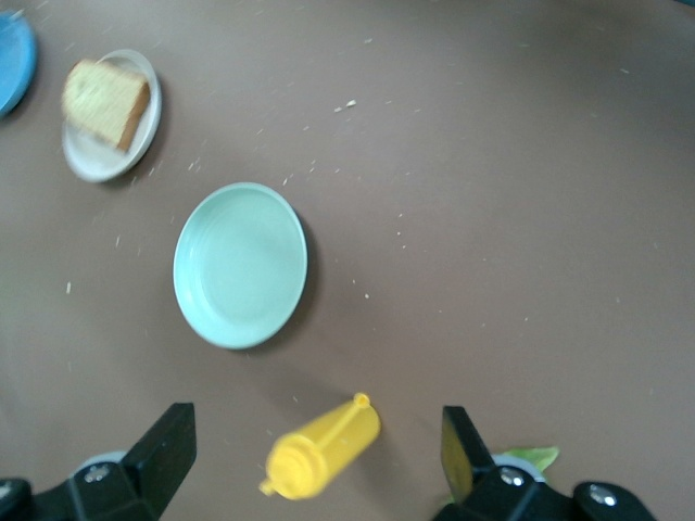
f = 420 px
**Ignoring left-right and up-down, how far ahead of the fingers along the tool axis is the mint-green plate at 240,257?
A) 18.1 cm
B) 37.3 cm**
B) 37.3 cm

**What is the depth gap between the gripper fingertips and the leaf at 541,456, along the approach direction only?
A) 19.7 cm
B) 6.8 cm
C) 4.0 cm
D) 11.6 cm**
A) 19.7 cm

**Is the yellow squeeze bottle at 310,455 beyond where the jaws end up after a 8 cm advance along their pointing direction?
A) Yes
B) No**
A) Yes

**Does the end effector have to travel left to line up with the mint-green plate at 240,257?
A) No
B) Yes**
B) Yes

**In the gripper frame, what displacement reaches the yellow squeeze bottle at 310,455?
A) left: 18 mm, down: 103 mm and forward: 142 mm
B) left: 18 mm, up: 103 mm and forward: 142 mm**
A) left: 18 mm, down: 103 mm and forward: 142 mm

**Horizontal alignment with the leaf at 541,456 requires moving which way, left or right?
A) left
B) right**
B) right

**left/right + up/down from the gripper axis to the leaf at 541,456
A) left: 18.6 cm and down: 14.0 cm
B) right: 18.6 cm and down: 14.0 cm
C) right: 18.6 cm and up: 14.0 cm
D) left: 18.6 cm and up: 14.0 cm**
B) right: 18.6 cm and down: 14.0 cm

